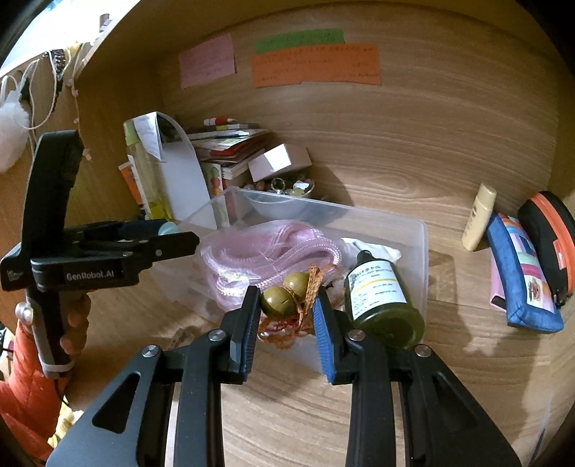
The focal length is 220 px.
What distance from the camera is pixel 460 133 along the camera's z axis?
20.8cm

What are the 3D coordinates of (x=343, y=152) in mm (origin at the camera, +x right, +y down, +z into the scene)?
(93, -133, 318)

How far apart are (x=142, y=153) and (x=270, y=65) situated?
0.259 metres

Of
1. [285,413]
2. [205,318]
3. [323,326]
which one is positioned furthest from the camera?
[205,318]

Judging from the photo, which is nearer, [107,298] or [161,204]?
[107,298]

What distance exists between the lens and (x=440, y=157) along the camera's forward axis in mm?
246

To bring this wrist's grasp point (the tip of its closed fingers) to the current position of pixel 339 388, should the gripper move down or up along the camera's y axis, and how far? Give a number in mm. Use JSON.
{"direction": "down", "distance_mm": 90}

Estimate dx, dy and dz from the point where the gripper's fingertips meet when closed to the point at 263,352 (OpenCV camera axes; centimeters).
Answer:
(-2.0, 7.1, 6.1)

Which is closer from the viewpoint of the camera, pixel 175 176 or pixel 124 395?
pixel 124 395

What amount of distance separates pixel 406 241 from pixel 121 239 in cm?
30.3

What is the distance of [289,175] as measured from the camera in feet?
1.089

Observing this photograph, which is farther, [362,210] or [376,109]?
[376,109]

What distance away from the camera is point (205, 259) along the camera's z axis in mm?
160

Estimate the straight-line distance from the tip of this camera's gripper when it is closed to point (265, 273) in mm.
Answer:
24

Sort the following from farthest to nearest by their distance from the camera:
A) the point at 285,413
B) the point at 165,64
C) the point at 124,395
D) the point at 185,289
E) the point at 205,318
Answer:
the point at 165,64 → the point at 205,318 → the point at 185,289 → the point at 285,413 → the point at 124,395

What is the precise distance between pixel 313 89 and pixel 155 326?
386 mm

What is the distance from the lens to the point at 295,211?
276mm

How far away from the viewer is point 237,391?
6.26 inches

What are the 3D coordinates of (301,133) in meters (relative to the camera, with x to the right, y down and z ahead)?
(0.029, -0.169, 0.330)

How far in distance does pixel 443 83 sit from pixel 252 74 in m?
0.295

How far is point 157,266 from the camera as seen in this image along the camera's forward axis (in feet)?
0.614

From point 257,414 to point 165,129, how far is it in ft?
1.190

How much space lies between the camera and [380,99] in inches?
9.53

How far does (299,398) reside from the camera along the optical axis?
0.150m

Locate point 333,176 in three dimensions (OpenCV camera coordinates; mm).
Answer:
(81, -102, 351)

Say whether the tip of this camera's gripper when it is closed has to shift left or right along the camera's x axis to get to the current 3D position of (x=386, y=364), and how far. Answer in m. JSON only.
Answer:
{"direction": "right", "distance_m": 0.033}

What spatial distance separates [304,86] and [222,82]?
160 mm
